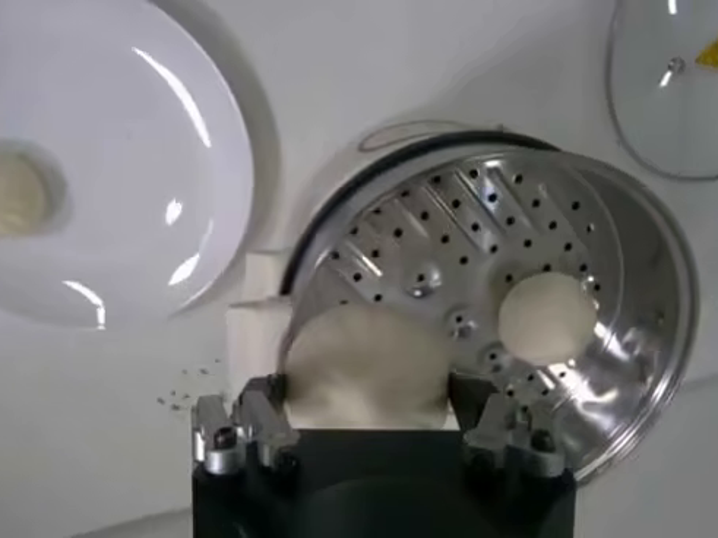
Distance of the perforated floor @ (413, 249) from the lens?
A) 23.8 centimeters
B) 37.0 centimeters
B

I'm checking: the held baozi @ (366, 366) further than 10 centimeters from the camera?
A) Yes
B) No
A

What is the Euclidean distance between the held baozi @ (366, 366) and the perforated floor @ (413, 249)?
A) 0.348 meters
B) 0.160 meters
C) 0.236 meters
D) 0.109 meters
B

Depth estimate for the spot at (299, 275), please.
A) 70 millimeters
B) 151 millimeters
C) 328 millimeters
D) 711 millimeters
C

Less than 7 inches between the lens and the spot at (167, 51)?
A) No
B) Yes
A

